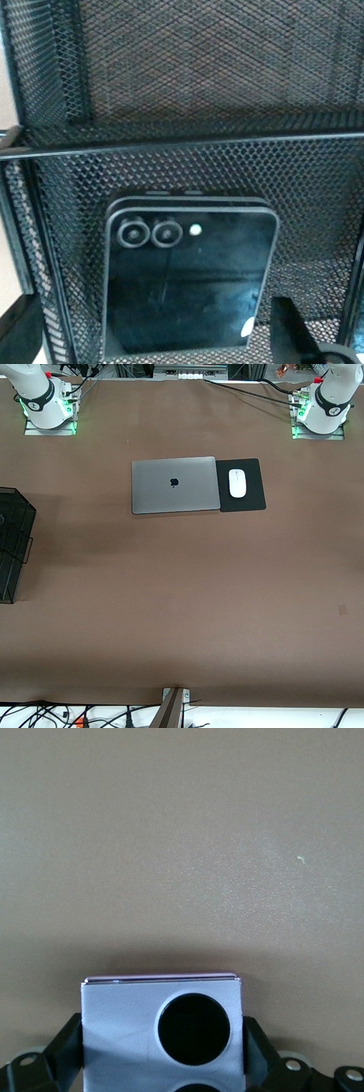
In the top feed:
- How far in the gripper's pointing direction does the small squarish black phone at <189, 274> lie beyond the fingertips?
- Roughly 8 millimeters
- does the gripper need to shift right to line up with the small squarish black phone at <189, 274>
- Yes
